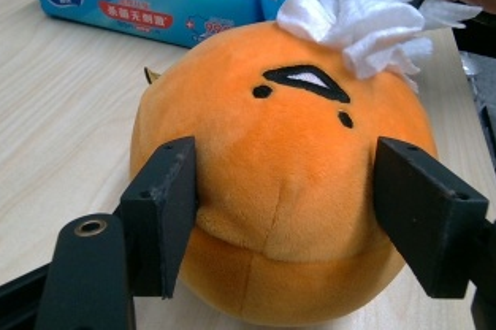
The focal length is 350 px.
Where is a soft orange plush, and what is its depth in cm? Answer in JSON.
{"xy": [290, 260], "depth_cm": 8.8}
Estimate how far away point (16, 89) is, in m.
0.233
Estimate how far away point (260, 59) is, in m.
0.107
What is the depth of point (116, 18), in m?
0.274
